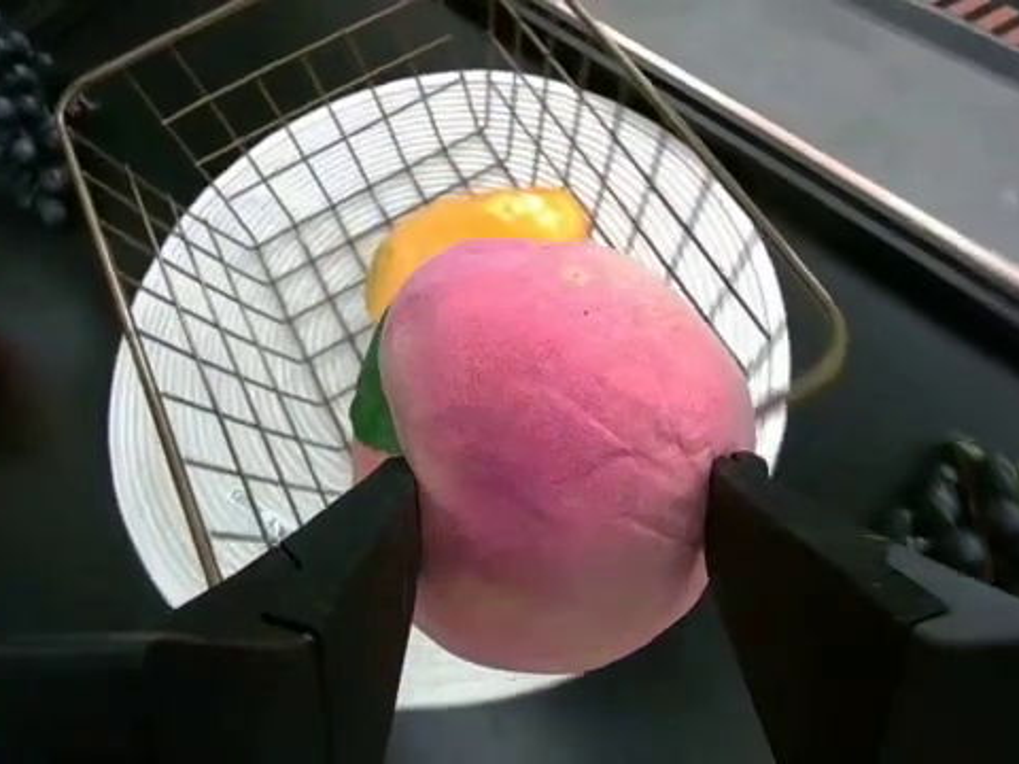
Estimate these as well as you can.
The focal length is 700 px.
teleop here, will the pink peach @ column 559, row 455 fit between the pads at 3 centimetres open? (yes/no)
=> No.
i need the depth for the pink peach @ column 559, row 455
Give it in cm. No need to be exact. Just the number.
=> 10
